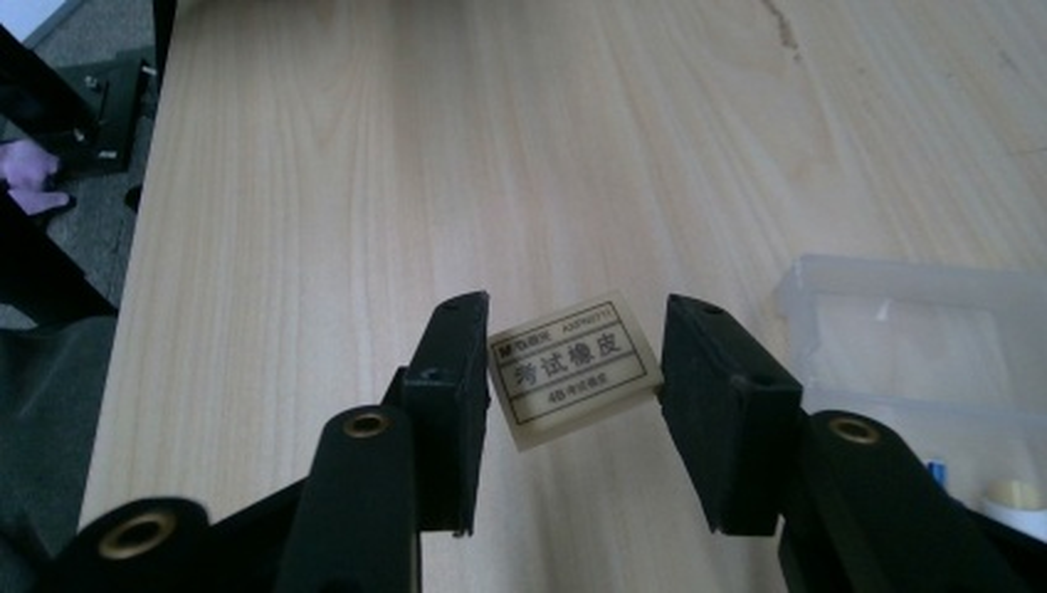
1. Give me the width of the small cream eraser at (x=571, y=364), please.
A. 40 mm
B. 60 mm
C. 26 mm
C. 26 mm
